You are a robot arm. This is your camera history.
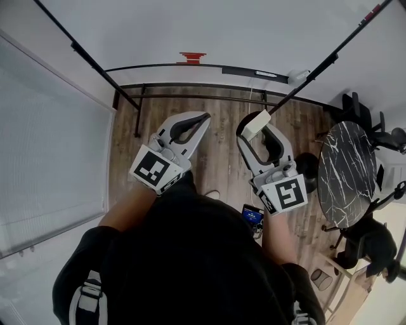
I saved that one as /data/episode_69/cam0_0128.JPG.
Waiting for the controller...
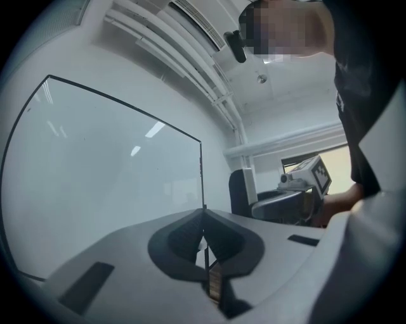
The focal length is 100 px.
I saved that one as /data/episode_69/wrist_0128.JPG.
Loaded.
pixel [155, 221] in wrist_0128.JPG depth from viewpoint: 2.7 inches.
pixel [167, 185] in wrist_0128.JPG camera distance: 21.9 inches.
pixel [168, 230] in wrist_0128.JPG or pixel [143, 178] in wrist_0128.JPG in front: Pixel [168, 230] in wrist_0128.JPG.
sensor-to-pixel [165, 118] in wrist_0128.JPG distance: 40.6 inches.
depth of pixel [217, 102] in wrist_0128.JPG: 63.9 inches.
